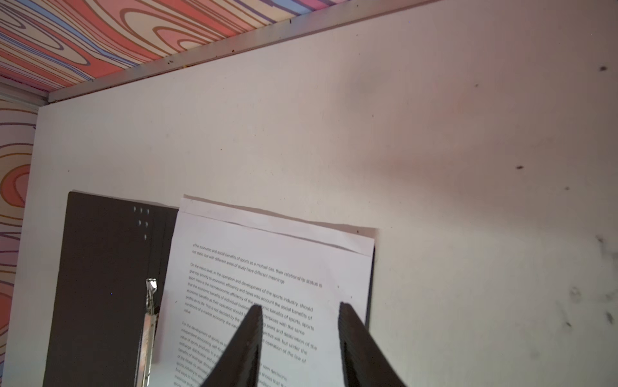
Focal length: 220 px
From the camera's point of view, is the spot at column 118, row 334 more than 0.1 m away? yes
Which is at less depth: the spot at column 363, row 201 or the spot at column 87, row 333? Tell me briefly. The spot at column 363, row 201 sits closer.
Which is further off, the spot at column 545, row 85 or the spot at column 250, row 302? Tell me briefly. The spot at column 250, row 302, I'd say.
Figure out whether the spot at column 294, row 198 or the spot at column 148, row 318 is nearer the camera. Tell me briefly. The spot at column 294, row 198, it seems.
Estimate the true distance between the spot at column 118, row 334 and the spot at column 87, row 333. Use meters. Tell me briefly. Around 0.082 m, point to point.
